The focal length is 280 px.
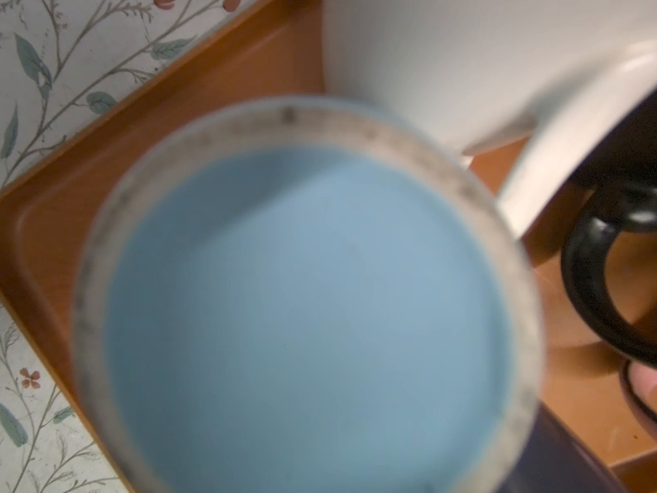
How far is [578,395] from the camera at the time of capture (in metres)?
0.149

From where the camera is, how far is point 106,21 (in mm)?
123

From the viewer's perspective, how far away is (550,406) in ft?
0.494

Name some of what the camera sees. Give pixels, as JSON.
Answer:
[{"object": "blue mug", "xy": [309, 307]}]

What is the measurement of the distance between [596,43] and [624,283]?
0.129 metres

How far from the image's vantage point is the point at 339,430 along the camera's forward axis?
6.4 cm

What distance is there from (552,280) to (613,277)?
26 mm

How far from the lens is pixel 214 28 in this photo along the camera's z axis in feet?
0.406

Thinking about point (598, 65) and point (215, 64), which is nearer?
point (598, 65)

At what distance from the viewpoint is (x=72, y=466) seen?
16.3 centimetres

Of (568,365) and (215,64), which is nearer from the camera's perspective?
(215,64)

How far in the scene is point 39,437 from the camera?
159mm

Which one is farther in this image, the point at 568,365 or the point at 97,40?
the point at 568,365

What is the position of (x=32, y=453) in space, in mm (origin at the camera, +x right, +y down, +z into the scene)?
(-190, 124, 161)

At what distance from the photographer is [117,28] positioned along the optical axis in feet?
0.404

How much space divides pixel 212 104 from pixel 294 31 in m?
0.047

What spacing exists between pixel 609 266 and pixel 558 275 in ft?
0.070

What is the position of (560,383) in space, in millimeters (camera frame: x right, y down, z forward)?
(116, 64, 148)
